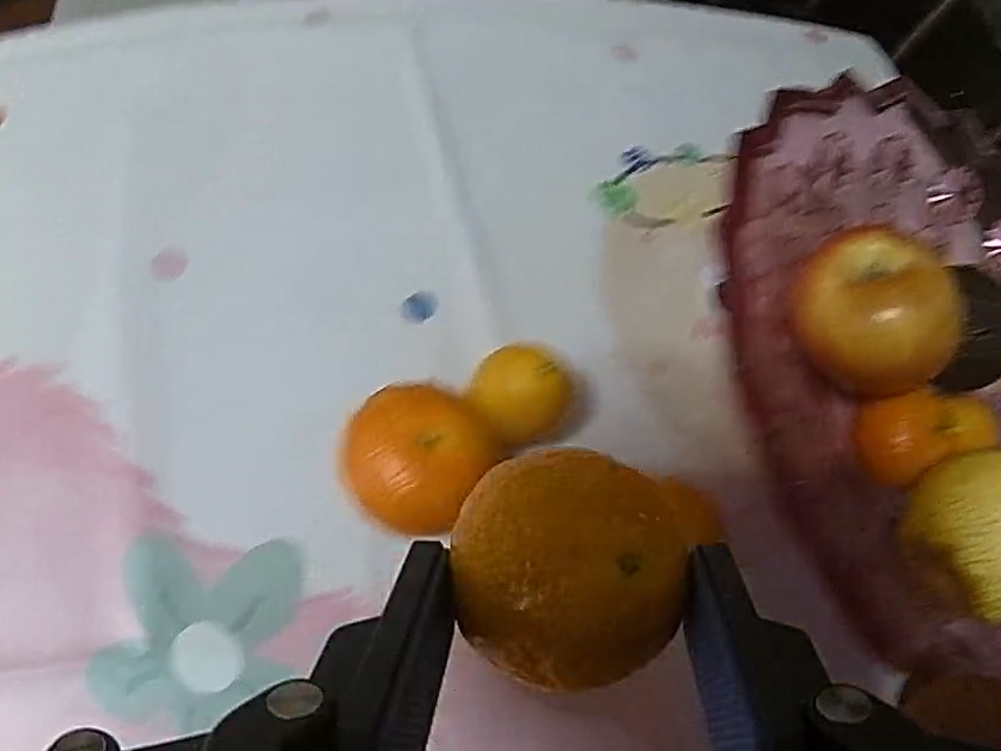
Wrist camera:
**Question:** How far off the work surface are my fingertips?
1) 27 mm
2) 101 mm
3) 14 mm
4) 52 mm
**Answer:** 2) 101 mm

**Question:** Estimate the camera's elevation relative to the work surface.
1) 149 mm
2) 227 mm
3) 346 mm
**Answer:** 2) 227 mm

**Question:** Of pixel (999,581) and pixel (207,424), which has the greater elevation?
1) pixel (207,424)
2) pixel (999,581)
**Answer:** 2) pixel (999,581)

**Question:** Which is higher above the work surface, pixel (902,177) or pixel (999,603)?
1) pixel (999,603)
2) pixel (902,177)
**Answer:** 1) pixel (999,603)

